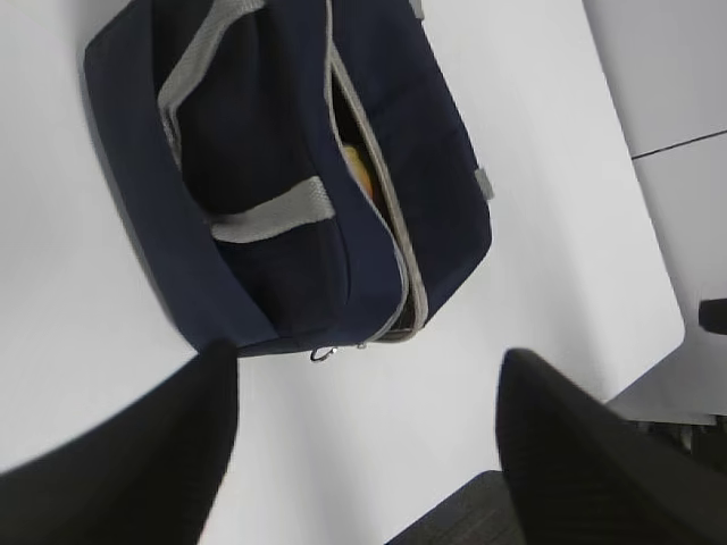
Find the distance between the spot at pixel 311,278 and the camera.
Around 28.8 cm
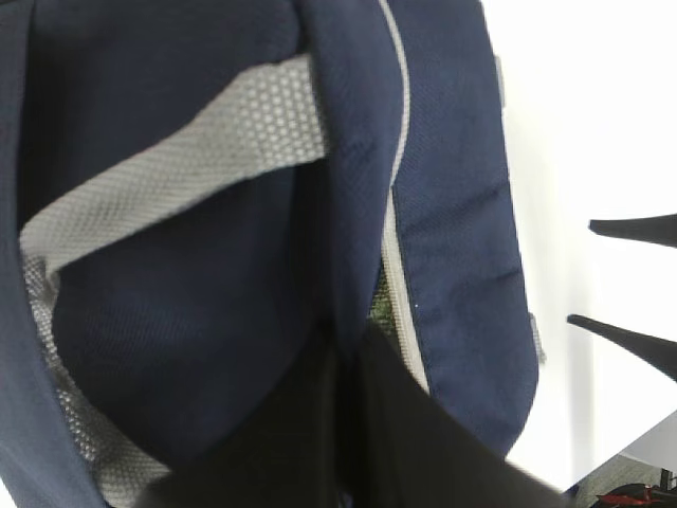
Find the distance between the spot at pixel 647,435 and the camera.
Around 74.0 cm
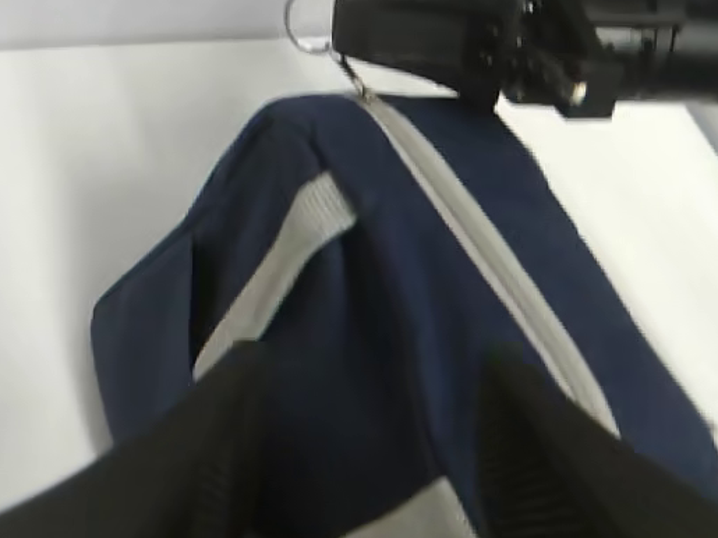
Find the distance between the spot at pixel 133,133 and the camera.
Around 44.7 cm
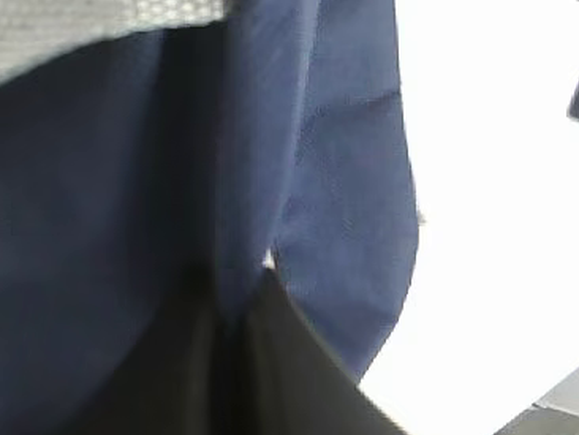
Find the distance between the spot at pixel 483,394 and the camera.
Around 65.2 cm
